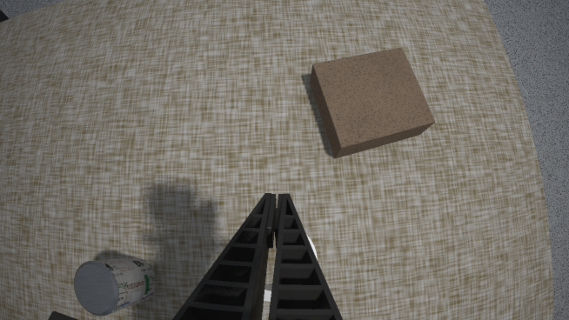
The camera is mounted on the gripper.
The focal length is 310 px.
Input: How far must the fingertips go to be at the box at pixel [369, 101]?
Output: Estimated at 12.8 inches.
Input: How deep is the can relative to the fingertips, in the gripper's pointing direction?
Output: The can: 2.7 inches.
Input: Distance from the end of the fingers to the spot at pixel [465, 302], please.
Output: I'd put it at 17.4 inches.
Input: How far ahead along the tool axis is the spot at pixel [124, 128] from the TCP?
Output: Roughly 12.2 inches.
